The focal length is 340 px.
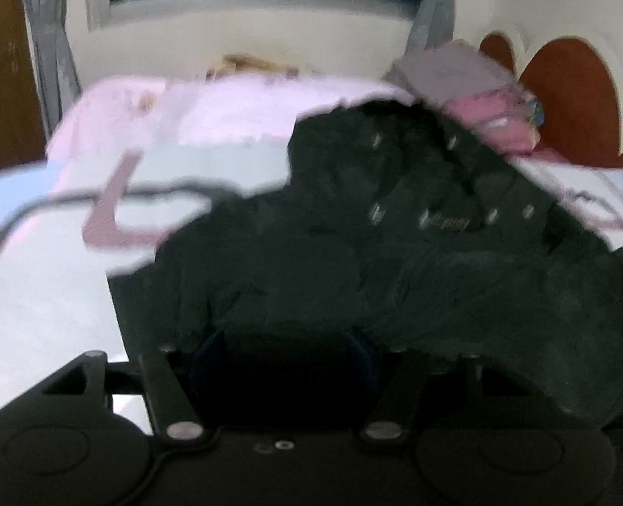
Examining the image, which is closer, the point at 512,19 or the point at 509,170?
the point at 509,170

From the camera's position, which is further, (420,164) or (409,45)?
(409,45)

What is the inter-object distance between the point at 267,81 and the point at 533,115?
1.173 metres

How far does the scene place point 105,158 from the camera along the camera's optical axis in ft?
1.090

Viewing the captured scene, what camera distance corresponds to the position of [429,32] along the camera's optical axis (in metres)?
1.377

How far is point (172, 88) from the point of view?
695mm

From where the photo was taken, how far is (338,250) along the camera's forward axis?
7.66 inches

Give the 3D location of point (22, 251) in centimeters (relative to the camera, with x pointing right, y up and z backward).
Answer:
(-25.0, 0.2, -21.5)

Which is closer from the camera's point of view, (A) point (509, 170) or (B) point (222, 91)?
(A) point (509, 170)

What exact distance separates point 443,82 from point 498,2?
86.8 centimetres

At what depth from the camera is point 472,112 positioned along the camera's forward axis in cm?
106.8

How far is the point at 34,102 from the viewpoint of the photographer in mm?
1086

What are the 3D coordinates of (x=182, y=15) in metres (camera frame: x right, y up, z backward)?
(-0.561, 1.079, -1.171)

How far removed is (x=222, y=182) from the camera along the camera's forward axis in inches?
12.00

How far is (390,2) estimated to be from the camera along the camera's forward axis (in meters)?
1.337

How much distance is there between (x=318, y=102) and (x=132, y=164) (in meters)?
0.353

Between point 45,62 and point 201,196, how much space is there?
145.3 cm
